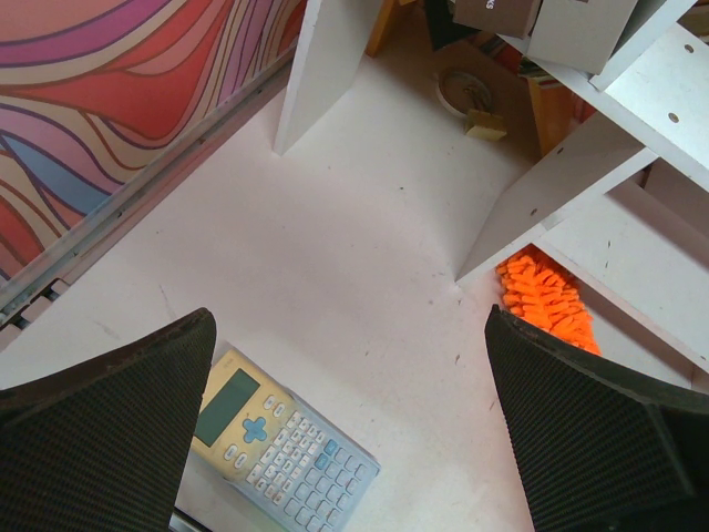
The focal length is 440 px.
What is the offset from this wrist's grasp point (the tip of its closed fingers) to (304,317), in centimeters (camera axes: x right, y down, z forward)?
(-4.6, 3.1, 25.9)

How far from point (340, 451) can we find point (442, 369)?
13.4cm

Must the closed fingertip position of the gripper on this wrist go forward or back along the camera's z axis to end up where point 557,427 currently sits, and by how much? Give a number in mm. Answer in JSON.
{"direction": "back", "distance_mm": 53}

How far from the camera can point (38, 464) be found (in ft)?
0.22

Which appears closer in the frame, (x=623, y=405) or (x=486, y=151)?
(x=623, y=405)

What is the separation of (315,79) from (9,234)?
0.961 feet

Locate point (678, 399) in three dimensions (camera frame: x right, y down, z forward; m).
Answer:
(0.054, 0.023, 0.072)

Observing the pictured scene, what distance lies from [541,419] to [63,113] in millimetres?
381

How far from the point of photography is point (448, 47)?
0.65 meters

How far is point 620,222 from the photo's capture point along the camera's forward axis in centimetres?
41.6

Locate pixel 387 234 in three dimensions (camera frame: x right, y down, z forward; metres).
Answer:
(0.035, -0.034, 0.476)

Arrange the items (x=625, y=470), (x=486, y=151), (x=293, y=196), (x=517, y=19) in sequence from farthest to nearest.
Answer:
(x=486, y=151) → (x=293, y=196) → (x=517, y=19) → (x=625, y=470)

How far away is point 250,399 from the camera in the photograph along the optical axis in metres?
0.35

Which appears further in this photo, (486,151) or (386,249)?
(486,151)

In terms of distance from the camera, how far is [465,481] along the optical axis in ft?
1.29

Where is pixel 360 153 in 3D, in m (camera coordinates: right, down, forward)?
(0.007, -0.131, 0.511)

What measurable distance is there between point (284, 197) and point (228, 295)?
0.397 feet

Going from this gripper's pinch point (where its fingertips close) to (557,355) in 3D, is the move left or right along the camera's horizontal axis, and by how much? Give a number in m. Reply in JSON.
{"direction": "right", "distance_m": 0.048}

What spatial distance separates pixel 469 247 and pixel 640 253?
0.554ft

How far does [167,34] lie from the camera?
1.240 feet

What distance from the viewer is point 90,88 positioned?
0.34 metres

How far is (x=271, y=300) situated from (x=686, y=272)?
15.66 inches

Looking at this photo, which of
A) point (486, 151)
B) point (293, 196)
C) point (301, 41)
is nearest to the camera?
point (301, 41)

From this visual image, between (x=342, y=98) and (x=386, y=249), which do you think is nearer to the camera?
(x=386, y=249)

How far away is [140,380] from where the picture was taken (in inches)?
3.83

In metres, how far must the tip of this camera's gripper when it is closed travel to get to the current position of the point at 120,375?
0.08

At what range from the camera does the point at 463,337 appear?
17.86 inches
